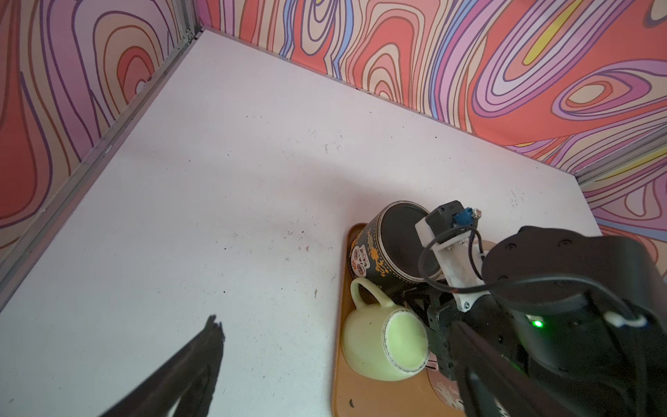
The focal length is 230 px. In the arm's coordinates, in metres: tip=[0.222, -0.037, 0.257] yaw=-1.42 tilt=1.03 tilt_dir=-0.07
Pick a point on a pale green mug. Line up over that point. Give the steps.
Pale green mug: pixel (379, 342)
Going straight down, the gripper lands at: (270, 345)
Offset right in the image ≈ 0.100 m
Offset up in the image ≈ 0.001 m
Image right, in the arm's axes = (cos(yaw), sin(yaw)) = (cos(-1.42), sin(-1.42)) = (0.150, -0.989)
Image up, in the arm's axes = (-sin(yaw), cos(yaw)) = (0.989, 0.150)
Move = offset right · image right + offset up · image up = 0.100 · (0.150, -0.989) + 0.001 · (0.989, 0.150) = (0.016, -0.099) m
Goal = tip + move = (0.222, -0.037) + (0.016, -0.099) = (0.238, -0.136) m
Length of the move = √(0.016² + (-0.099)²) = 0.100 m
Lined up to begin with (within 0.02 m)? 0.100 ≥ 0.02, so no
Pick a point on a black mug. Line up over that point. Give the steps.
Black mug: pixel (376, 249)
Going straight down, the gripper lands at: (270, 345)
Offset right in the image ≈ 0.107 m
Offset up in the image ≈ 0.097 m
Image right, in the arm's axes = (cos(yaw), sin(yaw)) = (cos(-1.42), sin(-1.42)) = (0.150, -0.989)
Image up, in the arm's axes = (-sin(yaw), cos(yaw)) = (0.989, 0.150)
Move = offset right · image right + offset up · image up = 0.107 · (0.150, -0.989) + 0.097 · (0.989, 0.150) = (0.112, -0.091) m
Goal = tip + move = (0.222, -0.037) + (0.112, -0.091) = (0.334, -0.128) m
Length of the move = √(0.112² + (-0.091)²) = 0.144 m
Lined up to begin with (within 0.02 m)? 0.144 ≥ 0.02, so no
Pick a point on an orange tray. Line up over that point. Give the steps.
Orange tray: pixel (382, 397)
Going straight down, the gripper lands at: (270, 345)
Offset right in the image ≈ 0.151 m
Offset up in the image ≈ -0.056 m
Image right, in the arm's axes = (cos(yaw), sin(yaw)) = (cos(-1.42), sin(-1.42)) = (0.150, -0.989)
Image up, in the arm's axes = (-sin(yaw), cos(yaw)) = (0.989, 0.150)
Move = offset right · image right + offset up · image up = 0.151 · (0.150, -0.989) + (-0.056) · (0.989, 0.150) = (-0.033, -0.158) m
Goal = tip + move = (0.222, -0.037) + (-0.033, -0.158) = (0.189, -0.195) m
Length of the move = √((-0.033)² + (-0.158)²) = 0.161 m
Lined up to begin with (within 0.02 m)? 0.161 ≥ 0.02, so no
